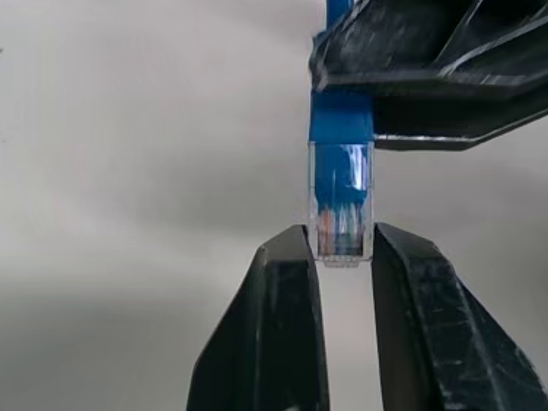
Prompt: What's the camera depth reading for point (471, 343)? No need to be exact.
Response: 64 mm.

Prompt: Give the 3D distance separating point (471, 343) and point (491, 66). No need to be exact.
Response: 38 mm.

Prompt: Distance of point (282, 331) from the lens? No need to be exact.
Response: 67 mm.

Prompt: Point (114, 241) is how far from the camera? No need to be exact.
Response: 189 mm.

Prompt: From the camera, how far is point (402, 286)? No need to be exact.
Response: 73 mm.

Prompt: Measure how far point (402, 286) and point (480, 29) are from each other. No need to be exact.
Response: 37 mm.

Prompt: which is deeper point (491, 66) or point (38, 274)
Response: Point (38, 274).

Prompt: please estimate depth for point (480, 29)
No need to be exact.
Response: 78 mm.

